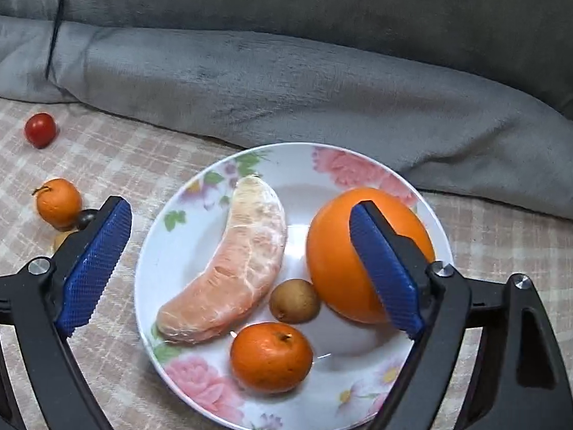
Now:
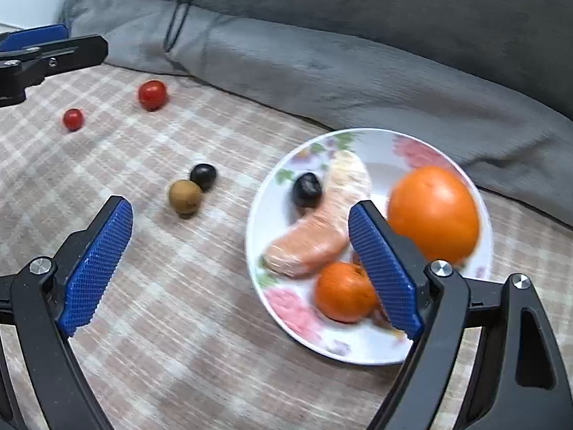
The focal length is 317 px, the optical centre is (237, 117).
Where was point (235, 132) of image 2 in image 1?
[127, 163]
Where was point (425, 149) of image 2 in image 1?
[353, 159]
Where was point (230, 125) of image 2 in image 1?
[121, 156]
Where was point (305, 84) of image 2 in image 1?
[197, 98]
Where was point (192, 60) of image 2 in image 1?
[75, 85]
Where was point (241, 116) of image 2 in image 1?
[133, 143]
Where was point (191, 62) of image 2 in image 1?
[75, 86]
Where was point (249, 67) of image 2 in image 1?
[133, 86]
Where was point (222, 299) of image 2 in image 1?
[131, 366]
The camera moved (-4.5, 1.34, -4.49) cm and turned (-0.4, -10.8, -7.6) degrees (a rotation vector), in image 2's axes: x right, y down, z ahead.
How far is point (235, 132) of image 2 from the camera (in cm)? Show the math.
Match in image 1: (127, 163)
Lens distortion: too large to triangulate
Estimated depth ≈ 30.7 cm
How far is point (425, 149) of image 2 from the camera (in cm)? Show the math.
Match in image 1: (353, 159)
Lens distortion: too large to triangulate
Estimated depth ≈ 22.5 cm
